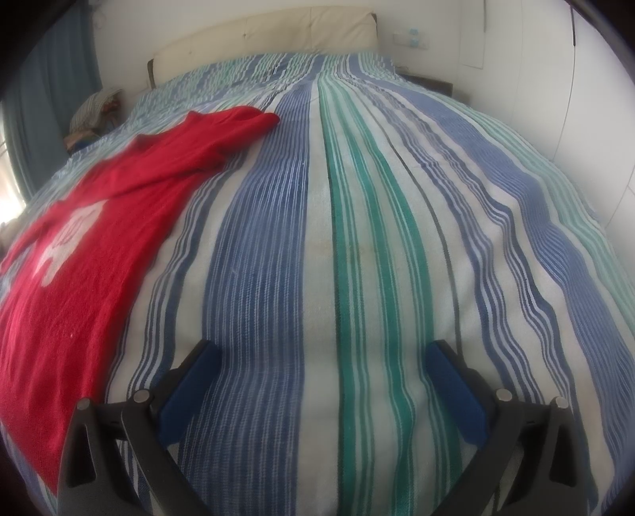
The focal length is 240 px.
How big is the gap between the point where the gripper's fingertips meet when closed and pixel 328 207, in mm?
74

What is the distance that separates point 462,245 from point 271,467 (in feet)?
0.426

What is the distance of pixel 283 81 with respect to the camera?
0.786 metres

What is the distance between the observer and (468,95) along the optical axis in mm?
1106

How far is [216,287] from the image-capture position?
10.3 cm

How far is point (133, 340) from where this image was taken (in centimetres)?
8.5

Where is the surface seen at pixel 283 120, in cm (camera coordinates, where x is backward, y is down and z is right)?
(-26.3, -19.2, -4.5)

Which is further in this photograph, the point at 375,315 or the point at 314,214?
the point at 314,214

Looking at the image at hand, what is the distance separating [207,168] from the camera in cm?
17.9

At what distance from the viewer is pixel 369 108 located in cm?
26.4

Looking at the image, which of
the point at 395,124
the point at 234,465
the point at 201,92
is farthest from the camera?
the point at 201,92

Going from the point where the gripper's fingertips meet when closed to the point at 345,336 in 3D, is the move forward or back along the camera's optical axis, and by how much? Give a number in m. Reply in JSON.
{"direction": "back", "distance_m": 0.042}

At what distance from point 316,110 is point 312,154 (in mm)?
153

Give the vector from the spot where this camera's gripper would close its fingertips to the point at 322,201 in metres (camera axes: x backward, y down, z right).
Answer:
(-0.010, -0.078, 0.001)

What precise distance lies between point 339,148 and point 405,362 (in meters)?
0.182

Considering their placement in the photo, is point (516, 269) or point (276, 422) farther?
point (516, 269)

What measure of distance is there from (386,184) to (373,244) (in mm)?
60

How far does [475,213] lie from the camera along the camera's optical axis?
0.127 meters

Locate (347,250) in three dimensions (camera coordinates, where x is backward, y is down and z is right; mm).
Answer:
(-113, -11, 13)

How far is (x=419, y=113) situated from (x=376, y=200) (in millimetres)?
214

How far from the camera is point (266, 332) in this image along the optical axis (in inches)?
3.53

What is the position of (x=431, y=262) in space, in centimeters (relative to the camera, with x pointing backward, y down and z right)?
(-10.6, -0.5, 5.2)

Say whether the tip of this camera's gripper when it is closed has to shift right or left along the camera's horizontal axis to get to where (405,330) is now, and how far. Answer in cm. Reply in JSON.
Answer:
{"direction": "right", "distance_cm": 3.1}

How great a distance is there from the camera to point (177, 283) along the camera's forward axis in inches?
4.13

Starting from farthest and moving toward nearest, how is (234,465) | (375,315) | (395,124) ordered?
(395,124), (375,315), (234,465)

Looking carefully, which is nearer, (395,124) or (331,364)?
(331,364)

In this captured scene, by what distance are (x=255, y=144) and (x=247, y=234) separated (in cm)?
15.0
